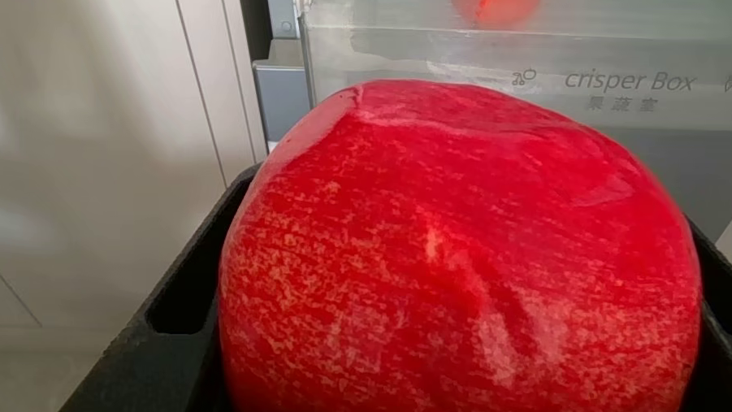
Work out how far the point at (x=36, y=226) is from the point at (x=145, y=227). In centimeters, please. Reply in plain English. Straight line: 18 centimeters.
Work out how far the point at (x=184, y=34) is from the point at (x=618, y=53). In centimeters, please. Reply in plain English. Straight line: 48 centimeters.
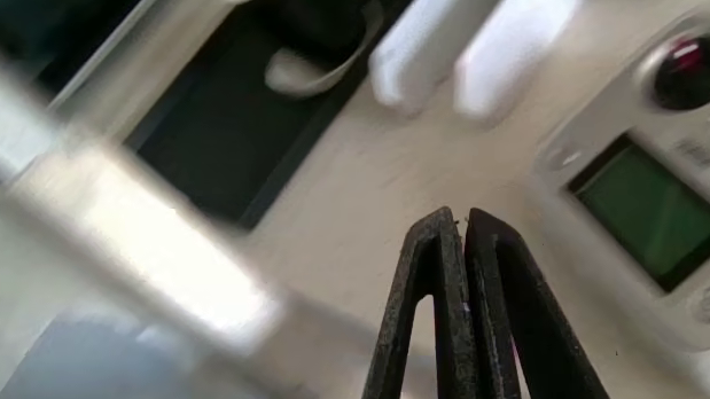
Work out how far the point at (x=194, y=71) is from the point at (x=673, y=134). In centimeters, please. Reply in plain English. Straight line: 56 centimeters.
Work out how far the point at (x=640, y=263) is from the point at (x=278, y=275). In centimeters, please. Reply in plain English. Straight line: 28 centimeters.
